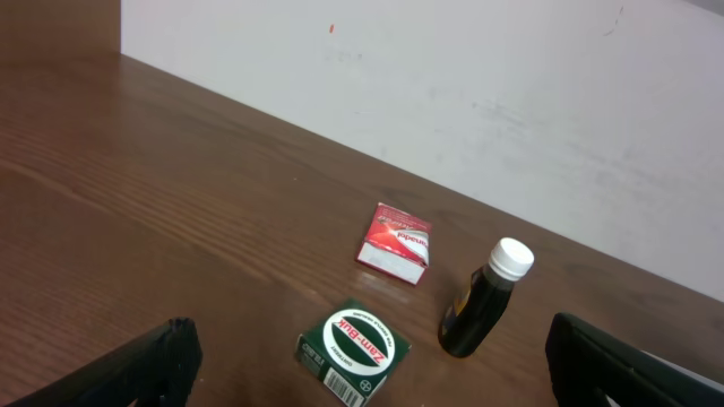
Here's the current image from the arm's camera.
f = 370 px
A string stretched from the surface at (57, 144) to the surface at (287, 80) would measure 31.4 centimetres.
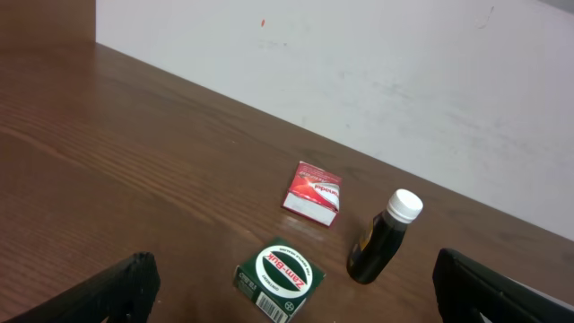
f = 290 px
A string stretched from the surface at (407, 305) to the surface at (133, 83) would measure 55.6 centimetres.
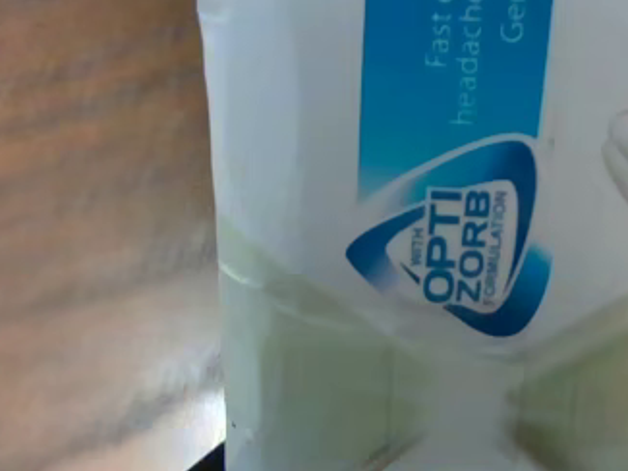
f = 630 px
A string stretched from the surface at (39, 277) to the surface at (142, 369) would measure 2.0 centimetres.
